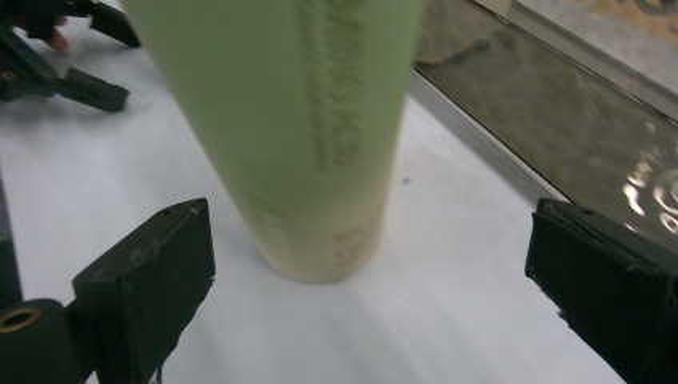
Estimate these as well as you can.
[request] Measured from the camera, is the surface at 666,220 farther than the surface at 21,223? Write 1 for yes and 0 for no.
[reply] 0
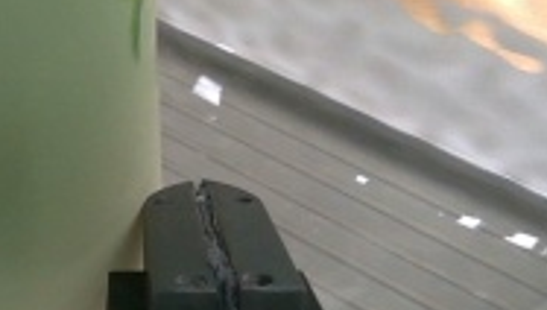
[request] Measured from the camera, is the surface at 191,74 farther than the surface at 384,7? Write 1 for yes and 0 for no.
[reply] 1
